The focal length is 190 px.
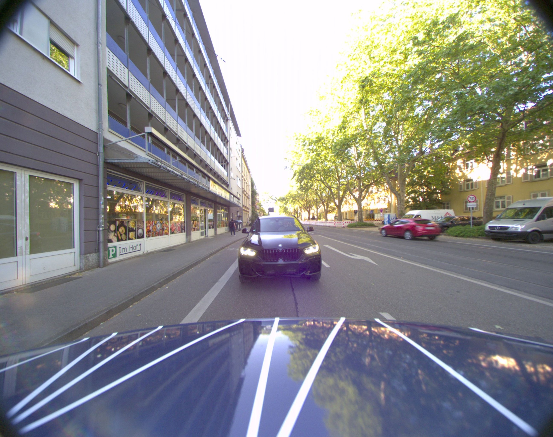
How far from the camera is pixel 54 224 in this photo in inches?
183

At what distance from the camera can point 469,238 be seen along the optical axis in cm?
1405

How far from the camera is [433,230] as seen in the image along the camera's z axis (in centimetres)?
1127

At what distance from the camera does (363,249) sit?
33.5 feet

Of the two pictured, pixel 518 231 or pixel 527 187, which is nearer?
pixel 518 231

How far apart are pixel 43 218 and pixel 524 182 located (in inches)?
1444

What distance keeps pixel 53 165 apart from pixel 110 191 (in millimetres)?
1788

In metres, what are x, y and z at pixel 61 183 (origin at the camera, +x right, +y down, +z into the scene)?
(-5.28, -0.91, 4.74)

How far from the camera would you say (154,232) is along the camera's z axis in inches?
342

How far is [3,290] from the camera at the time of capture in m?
3.70

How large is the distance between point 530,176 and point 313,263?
3154cm

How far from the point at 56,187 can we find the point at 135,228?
9.52 feet

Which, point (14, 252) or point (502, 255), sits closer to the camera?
point (14, 252)

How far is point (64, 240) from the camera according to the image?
4.87 m

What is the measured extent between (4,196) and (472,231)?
2219 centimetres

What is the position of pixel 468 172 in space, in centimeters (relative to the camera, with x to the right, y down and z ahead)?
(2673, -672, 2721)

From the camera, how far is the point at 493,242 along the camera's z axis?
40.8ft

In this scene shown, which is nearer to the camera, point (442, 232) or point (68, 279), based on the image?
point (68, 279)

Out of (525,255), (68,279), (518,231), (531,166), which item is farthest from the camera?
(531,166)

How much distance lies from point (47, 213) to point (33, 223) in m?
0.37

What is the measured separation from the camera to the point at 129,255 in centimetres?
707

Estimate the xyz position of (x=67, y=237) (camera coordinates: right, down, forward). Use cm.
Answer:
(-539, 43, 499)

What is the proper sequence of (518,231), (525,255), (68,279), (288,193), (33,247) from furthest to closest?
(288,193) > (518,231) > (525,255) > (68,279) > (33,247)
